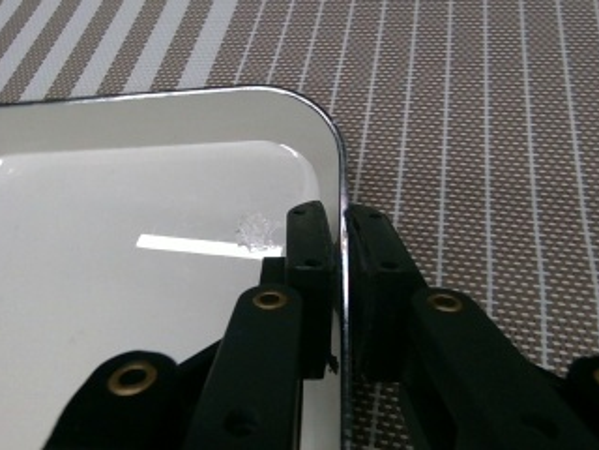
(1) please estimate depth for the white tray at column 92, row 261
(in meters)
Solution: ~0.114 m.
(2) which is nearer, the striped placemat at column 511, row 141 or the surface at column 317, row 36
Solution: The striped placemat at column 511, row 141.
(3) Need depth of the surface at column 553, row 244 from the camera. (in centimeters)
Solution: ~11.0 cm.
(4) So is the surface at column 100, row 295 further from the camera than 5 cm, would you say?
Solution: Yep.
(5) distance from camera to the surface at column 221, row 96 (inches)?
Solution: ~4.6 in.
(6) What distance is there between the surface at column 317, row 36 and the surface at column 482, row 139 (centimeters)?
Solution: ~7.6 cm.
